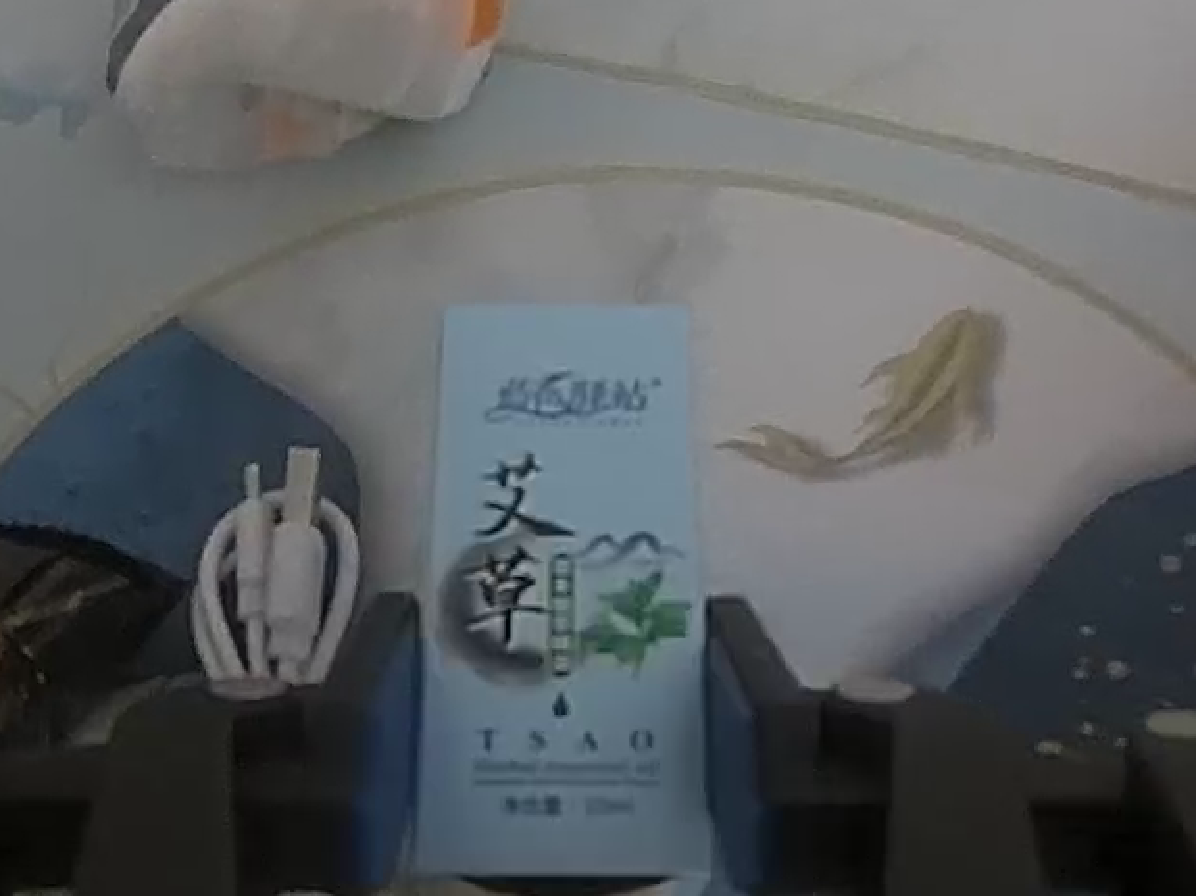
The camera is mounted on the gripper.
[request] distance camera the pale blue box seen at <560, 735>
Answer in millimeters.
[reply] 127 mm.
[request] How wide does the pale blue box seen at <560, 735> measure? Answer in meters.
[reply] 0.026 m.
